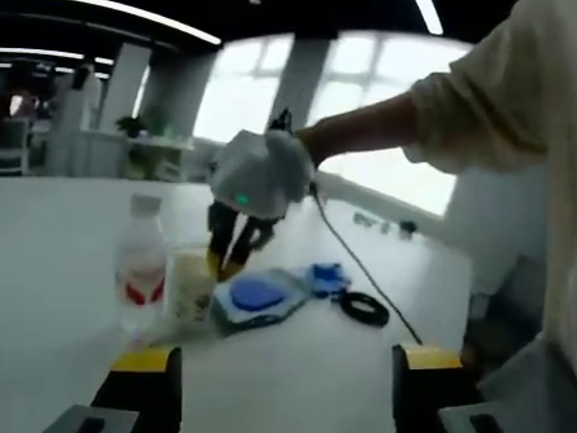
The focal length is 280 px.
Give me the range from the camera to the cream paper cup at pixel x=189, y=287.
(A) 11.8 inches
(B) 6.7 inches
A
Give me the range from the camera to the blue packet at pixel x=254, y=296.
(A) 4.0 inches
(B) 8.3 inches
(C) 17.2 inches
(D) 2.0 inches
C
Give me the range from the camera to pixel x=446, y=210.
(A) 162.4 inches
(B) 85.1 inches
B
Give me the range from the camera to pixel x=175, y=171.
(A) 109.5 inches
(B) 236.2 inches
A
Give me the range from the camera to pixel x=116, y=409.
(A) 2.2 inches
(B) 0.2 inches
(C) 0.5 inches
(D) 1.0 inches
A
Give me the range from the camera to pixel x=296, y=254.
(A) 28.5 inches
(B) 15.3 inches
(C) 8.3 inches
A
